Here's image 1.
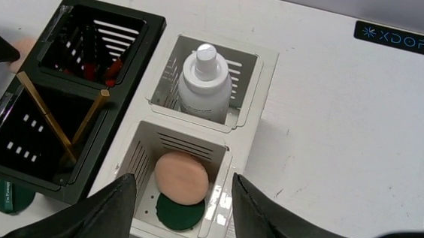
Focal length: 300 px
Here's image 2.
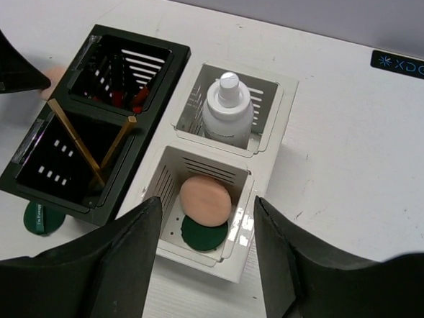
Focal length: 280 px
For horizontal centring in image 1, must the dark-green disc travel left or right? Right.
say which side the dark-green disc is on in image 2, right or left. Left.
